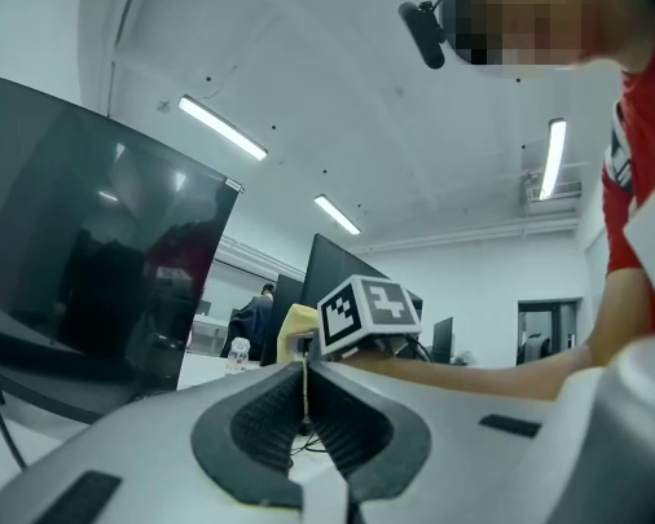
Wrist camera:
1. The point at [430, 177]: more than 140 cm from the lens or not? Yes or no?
Yes.
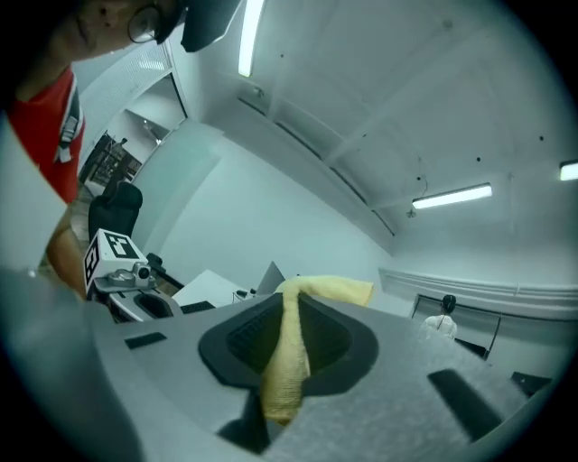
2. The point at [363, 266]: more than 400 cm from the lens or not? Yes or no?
No.
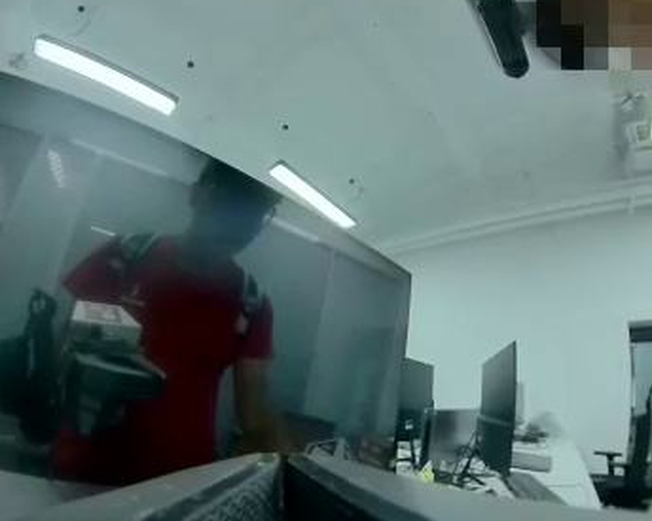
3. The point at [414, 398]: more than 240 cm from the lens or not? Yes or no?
No.
